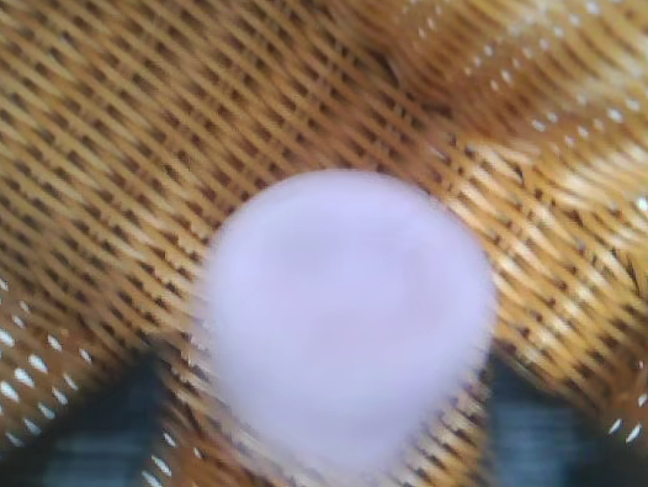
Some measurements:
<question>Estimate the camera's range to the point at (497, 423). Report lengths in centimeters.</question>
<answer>Somewhere near 10.3cm.</answer>
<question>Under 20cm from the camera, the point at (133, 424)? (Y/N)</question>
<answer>Y</answer>
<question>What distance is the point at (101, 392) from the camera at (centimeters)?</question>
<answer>9.5cm.</answer>
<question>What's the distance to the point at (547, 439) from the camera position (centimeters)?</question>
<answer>Somewhere near 8.6cm.</answer>
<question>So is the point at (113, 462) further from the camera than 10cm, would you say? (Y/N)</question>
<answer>N</answer>
